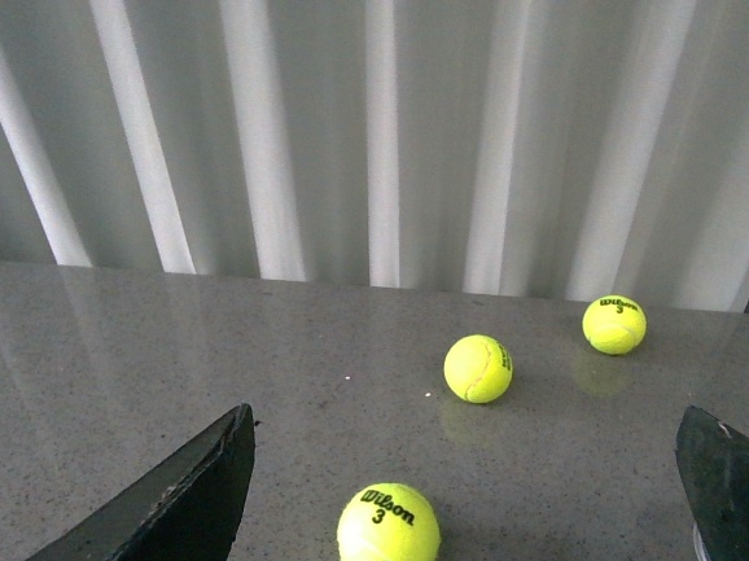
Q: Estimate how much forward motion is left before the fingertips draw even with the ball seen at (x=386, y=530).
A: 137 millimeters
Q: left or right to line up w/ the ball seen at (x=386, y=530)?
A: left
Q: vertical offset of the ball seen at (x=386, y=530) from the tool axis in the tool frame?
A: 209 millimeters down
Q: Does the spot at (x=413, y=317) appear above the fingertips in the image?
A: yes
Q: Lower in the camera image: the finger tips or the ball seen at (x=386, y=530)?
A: the ball seen at (x=386, y=530)
